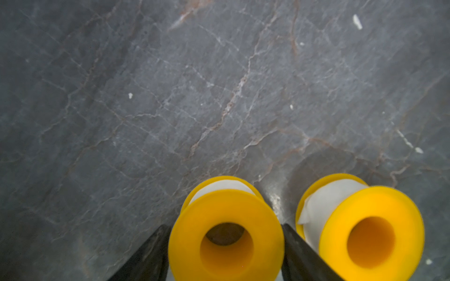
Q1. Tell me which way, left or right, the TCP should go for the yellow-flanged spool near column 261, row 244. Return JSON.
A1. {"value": "right"}

